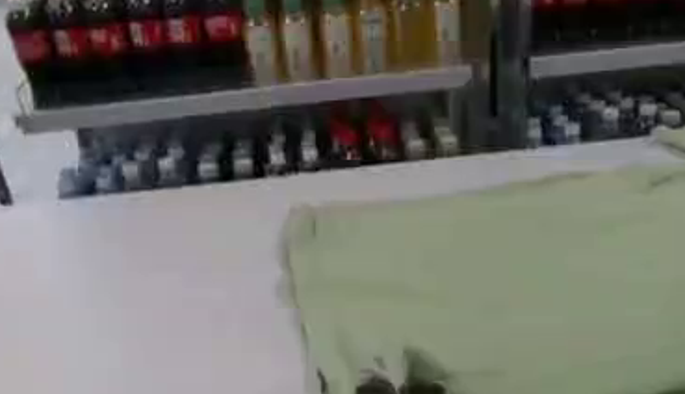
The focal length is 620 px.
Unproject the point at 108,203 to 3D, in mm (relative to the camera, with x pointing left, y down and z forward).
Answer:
(198, 6, 527)

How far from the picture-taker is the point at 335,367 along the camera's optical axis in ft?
0.961

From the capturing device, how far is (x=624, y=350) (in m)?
0.286

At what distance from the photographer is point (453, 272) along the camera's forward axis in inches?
14.61

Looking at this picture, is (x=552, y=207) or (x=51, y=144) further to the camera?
(x=51, y=144)

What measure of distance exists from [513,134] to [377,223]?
0.817 metres

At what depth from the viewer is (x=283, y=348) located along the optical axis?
0.314m

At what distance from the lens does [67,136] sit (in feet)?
5.381

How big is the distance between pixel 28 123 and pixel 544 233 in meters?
1.107

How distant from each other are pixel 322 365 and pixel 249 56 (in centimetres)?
100.0

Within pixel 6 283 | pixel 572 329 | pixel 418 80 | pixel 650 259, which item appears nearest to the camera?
pixel 572 329

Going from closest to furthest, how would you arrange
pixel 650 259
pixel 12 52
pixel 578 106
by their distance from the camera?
pixel 650 259
pixel 578 106
pixel 12 52

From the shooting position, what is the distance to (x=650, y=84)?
1480 mm

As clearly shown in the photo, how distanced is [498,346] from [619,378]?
2.29 inches

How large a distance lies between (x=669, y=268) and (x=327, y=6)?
95.9 centimetres

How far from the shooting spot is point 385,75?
1.219 meters

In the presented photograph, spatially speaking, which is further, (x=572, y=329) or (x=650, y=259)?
(x=650, y=259)

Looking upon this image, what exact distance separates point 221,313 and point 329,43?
930mm

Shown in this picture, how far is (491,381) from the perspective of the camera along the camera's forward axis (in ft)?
0.902

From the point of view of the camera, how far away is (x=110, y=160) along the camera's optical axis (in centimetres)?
136.1

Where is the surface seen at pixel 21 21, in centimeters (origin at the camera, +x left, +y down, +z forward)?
(58.5, -31.8, 115.8)

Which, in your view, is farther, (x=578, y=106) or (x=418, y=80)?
(x=578, y=106)

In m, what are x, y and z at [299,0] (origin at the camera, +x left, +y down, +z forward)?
(0.079, -0.366, 1.185)
